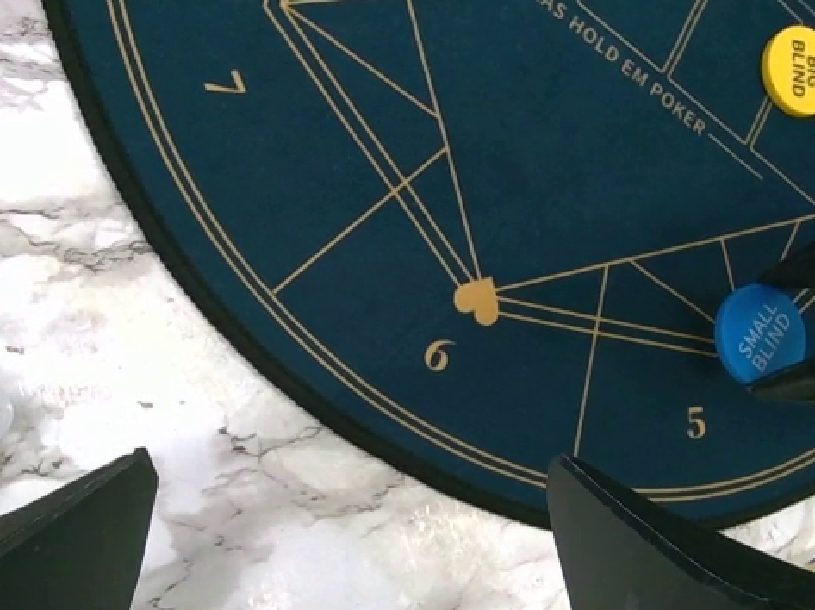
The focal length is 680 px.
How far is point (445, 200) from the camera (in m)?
0.32
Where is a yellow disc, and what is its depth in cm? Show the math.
Position in the image: (800, 69)
Opposite edges: (801, 24), (801, 118)
Size in the image = 118 − 24 = 94 px
Physical size ≈ 5.4 cm
Depth = focal length × physical size ÷ size in the image = 680 × 5.4 ÷ 94 = 39.1 cm
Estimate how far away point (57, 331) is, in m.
0.27
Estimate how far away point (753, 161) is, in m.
0.37
